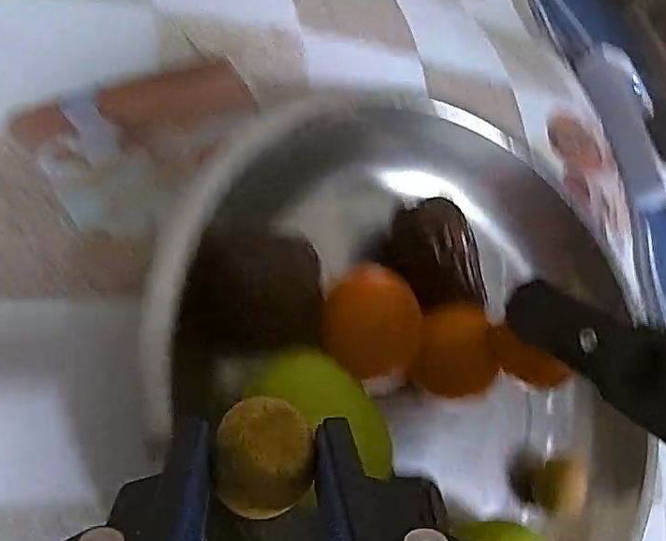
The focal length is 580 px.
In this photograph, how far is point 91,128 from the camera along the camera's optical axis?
0.609 ft

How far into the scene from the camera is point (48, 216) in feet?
0.559

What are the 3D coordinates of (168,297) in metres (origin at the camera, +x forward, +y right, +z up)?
(0.148, -0.044, -0.007)

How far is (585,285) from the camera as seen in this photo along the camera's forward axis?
26.3 centimetres

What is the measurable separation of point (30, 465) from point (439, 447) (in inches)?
5.79

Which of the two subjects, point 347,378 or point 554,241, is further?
point 554,241

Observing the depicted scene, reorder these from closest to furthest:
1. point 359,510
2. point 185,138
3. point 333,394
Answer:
point 359,510 → point 333,394 → point 185,138

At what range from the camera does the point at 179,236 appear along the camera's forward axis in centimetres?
15.6

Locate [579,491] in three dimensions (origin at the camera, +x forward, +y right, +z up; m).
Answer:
(0.214, 0.106, -0.091)

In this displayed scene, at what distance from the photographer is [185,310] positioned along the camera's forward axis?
0.159 meters

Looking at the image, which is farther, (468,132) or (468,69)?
(468,69)

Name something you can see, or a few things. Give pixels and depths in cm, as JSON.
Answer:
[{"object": "small yellow-brown fruit", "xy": [262, 455], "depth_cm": 11.1}]

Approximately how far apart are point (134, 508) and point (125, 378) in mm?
89

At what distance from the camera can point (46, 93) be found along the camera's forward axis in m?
0.180

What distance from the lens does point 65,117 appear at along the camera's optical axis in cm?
18.2

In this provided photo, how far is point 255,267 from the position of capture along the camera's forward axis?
17.0cm

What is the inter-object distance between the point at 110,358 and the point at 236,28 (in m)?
0.147
